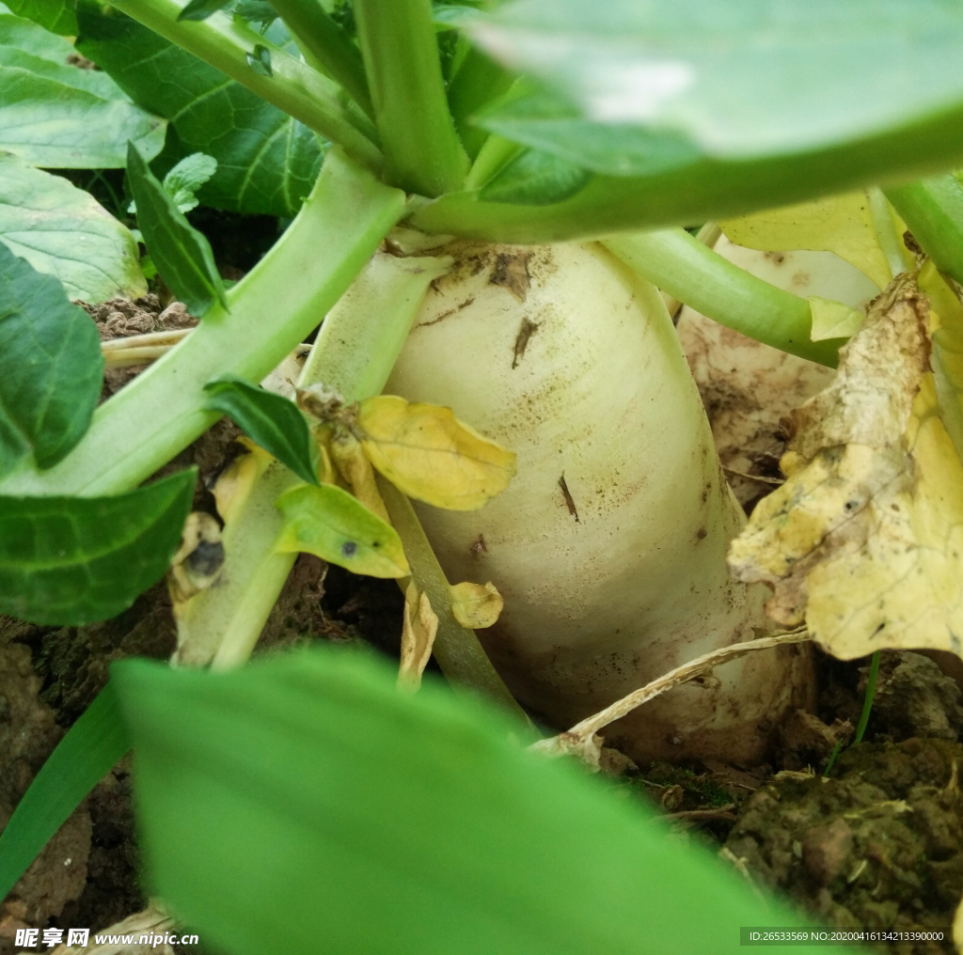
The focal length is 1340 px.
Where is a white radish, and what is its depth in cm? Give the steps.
Location: (594, 501)
Endpoints: (490, 246), (702, 755)
Apparent size = √((702 - 490)² + (755 - 246)²) = 551 px
Physical size ≈ 13.8 cm
Distance = focal length · physical size / apparent size = 1340 · 13.8 / 551 = 33.6 cm
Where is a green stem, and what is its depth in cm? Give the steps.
Location: (258, 522)
Endpoints: (197, 664), (402, 259)
Apparent size = √((402 - 197)² + (664 - 259)²) = 454 px
Physical size ≈ 9.3 cm
Distance = focal length · physical size / apparent size = 1340 · 9.3 / 454 = 27.4 cm
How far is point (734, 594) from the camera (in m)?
0.367
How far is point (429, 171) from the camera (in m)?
0.294
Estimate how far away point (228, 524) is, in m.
0.270
